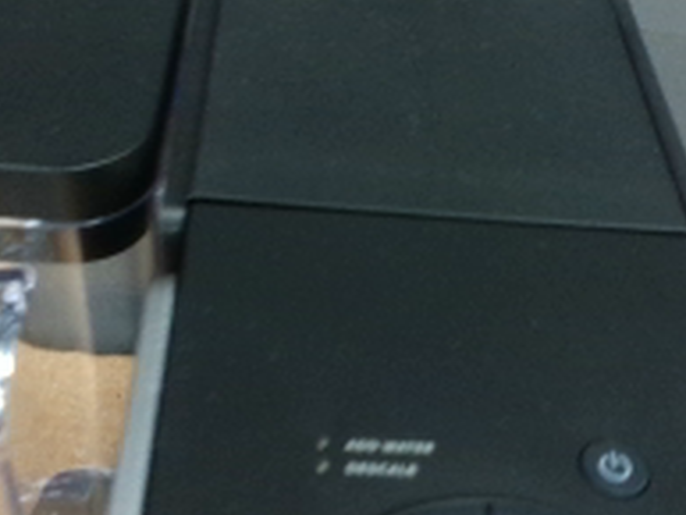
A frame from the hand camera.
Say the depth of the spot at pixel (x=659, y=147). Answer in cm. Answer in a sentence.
Its depth is about 25.6 cm.

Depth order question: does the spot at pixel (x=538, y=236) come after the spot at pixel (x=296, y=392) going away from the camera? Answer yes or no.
yes

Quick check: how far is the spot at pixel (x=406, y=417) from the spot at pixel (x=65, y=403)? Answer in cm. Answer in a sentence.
They're about 11.9 cm apart.

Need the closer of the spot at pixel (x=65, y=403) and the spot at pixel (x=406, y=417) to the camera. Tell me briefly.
The spot at pixel (x=406, y=417), by the look of it.

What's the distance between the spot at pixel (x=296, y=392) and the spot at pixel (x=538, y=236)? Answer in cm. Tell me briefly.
Around 6.8 cm.

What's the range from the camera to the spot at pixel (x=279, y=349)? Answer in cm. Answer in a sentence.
It's 19.8 cm away.

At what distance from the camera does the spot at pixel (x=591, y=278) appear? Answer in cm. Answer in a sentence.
The camera is 22.0 cm from the spot at pixel (x=591, y=278).

